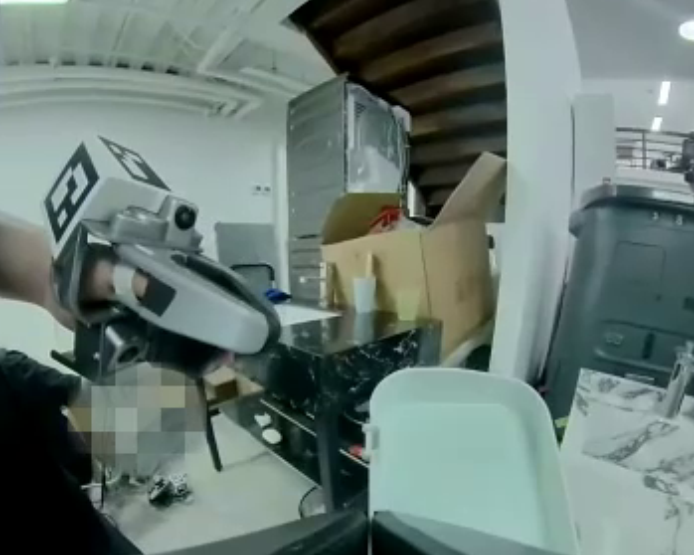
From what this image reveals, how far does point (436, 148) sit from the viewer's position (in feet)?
8.230

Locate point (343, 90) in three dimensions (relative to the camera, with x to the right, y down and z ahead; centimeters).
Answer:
(-3.4, -97.8, 154.2)

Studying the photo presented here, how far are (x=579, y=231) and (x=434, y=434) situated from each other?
3.742 ft

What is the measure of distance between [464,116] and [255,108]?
207.0 centimetres

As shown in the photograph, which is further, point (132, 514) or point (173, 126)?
point (173, 126)

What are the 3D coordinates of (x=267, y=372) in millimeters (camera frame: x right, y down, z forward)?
(-212, 240, 747)

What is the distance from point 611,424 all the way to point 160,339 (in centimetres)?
82.0

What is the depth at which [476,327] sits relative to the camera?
1.165 m

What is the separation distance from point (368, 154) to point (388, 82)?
1.085m

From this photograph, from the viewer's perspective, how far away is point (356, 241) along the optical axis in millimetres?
1129

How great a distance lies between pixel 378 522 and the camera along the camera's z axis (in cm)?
8.0

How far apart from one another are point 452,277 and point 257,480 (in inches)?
51.41

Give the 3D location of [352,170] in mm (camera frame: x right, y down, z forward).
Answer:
(26, -555, 1586)

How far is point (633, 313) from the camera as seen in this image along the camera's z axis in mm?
713

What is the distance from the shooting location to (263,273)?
3.006 metres

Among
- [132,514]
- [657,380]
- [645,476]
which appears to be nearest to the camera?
[645,476]

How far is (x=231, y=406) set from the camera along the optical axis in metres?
1.322

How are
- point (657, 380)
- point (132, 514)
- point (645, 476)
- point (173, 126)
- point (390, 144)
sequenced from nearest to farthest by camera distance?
point (645, 476) → point (657, 380) → point (132, 514) → point (390, 144) → point (173, 126)

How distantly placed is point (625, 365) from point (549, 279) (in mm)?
591

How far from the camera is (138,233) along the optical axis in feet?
0.621

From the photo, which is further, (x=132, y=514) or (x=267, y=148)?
(x=267, y=148)

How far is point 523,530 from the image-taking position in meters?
0.095

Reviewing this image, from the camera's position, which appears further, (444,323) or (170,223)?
(444,323)
